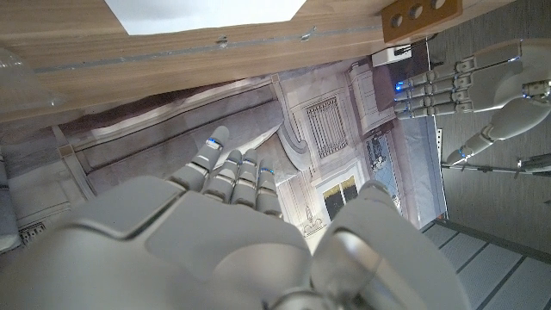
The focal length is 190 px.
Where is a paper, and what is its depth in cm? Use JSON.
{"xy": [207, 13], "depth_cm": 21.8}
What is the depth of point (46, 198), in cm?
44.3
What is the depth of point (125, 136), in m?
0.511
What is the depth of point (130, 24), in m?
0.202
